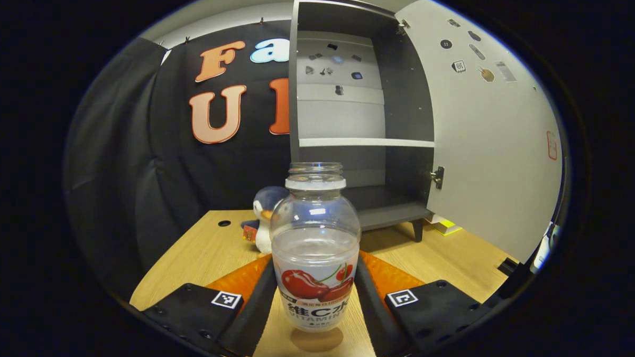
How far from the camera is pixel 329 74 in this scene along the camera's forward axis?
1.803 feet

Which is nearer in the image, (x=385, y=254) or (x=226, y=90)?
(x=385, y=254)

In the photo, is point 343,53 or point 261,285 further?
point 343,53

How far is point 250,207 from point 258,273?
765 mm

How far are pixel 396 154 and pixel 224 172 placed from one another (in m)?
0.748

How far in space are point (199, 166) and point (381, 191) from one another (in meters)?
0.852

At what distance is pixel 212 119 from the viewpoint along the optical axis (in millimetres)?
668

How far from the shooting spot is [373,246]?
464 millimetres

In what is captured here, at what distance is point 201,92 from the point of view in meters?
0.616

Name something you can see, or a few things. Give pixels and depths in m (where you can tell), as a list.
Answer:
- round brown coaster [316,339]
- bottle [315,248]: 0.091 m
- cabinet door [484,145]
- worktop [198,256]: 0.377 m
- plush penguin [264,214]: 0.369 m

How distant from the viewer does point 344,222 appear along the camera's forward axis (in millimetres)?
100

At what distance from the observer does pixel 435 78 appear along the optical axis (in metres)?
0.284

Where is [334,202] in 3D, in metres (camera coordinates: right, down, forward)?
(0.010, 0.016, 0.102)

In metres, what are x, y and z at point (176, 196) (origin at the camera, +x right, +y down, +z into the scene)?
(-0.774, 0.109, 0.698)

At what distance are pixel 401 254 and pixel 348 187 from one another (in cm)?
33.8

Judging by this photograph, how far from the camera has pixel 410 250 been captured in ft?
1.364

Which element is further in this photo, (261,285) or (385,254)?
(385,254)

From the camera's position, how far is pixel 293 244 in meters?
0.093
